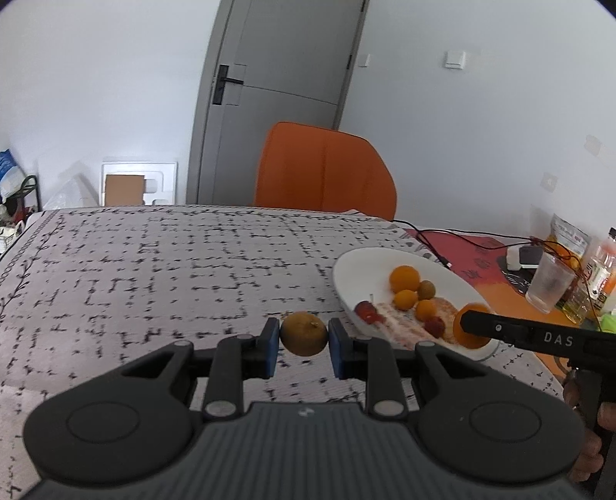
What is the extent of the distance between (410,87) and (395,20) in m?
0.495

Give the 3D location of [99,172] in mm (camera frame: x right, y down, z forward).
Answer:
(-1184, -488, 1278)

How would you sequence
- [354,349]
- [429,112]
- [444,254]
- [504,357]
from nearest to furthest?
[354,349] < [504,357] < [444,254] < [429,112]

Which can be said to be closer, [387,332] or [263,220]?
[387,332]

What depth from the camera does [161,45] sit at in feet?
3.499

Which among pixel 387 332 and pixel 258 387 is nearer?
pixel 258 387

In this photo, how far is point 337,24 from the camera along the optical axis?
132.2 cm

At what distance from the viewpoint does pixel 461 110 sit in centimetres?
88.7

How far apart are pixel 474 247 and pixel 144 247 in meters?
0.704

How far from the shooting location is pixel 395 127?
1.244 m

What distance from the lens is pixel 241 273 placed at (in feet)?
1.032

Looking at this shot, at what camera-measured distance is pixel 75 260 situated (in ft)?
0.843

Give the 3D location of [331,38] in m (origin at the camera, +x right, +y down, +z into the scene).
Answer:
(0.157, -1.329, 1.366)

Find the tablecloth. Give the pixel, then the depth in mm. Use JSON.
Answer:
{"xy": [154, 269], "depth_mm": 284}

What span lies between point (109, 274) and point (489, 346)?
402 mm

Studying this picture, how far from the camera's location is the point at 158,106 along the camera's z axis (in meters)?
1.250

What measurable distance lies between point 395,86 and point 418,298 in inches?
50.70

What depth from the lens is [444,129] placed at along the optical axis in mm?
980

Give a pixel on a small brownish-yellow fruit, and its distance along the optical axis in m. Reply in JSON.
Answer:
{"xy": [303, 332], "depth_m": 0.131}
